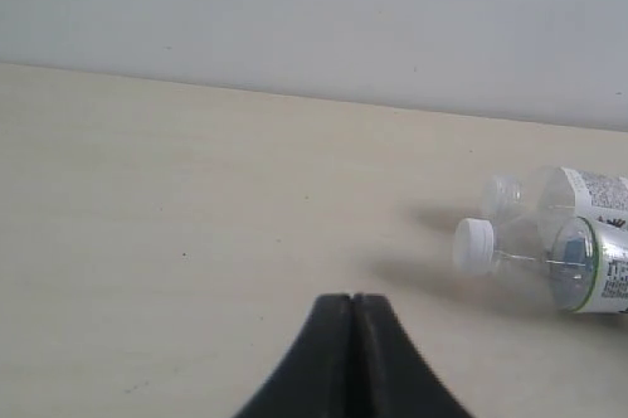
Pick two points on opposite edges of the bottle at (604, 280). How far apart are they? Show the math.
Real size ~ 6.1 cm
Opposite edges: (600, 311), (613, 226)
Apparent size = sqrt((613 - 600)**2 + (311 - 226)**2) = 86 px
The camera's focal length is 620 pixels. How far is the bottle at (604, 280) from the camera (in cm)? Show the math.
Distance = focal length * real size / apparent size = 620 * 6.1 / 86 = 44.0 cm
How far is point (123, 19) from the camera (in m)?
0.574
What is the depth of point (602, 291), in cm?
42.6
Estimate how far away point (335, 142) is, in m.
0.589
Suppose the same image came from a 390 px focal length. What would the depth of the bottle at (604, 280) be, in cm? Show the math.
Distance = focal length * real size / apparent size = 390 * 6.1 / 86 = 27.7 cm
